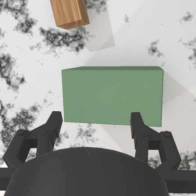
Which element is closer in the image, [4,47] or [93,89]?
[93,89]

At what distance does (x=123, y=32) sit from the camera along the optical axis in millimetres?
246

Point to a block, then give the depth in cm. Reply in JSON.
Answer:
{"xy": [112, 94], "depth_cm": 19.4}

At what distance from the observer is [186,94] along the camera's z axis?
0.244 m

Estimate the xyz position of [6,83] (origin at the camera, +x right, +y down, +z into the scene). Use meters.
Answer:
(-0.137, -0.022, 0.301)

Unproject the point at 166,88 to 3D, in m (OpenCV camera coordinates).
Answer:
(0.088, -0.013, 0.248)

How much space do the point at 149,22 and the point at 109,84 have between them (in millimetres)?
105

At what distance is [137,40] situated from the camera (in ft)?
0.801

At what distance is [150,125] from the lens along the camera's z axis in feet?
0.629

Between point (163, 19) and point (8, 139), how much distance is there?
0.950ft

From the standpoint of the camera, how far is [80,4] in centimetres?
22.7

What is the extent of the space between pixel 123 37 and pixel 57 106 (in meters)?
0.135

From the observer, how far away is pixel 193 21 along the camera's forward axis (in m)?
0.224

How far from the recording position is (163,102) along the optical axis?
253mm

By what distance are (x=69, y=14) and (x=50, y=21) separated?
0.172ft

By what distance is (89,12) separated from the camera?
0.821 feet
